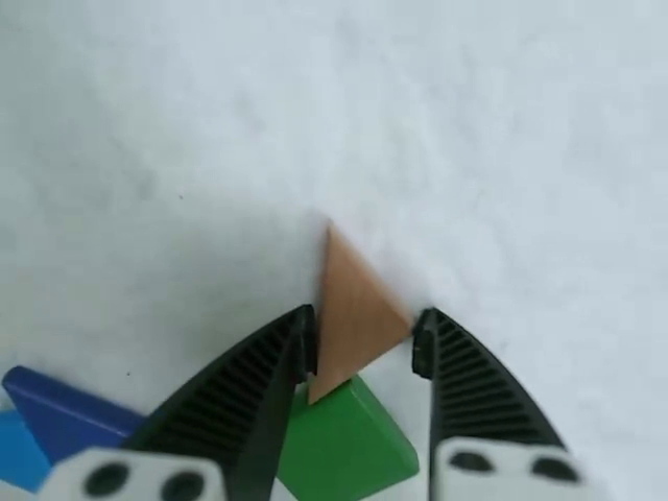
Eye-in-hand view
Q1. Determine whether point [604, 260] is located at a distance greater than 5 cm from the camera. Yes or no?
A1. Yes

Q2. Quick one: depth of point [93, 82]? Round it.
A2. Roughly 10 cm.

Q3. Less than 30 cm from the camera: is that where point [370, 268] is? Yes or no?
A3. Yes

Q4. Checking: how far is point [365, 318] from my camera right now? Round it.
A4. 12 cm or so.

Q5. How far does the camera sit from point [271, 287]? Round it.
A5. I'd estimate 12 cm.

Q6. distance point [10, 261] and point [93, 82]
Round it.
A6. It comes to 5 cm.

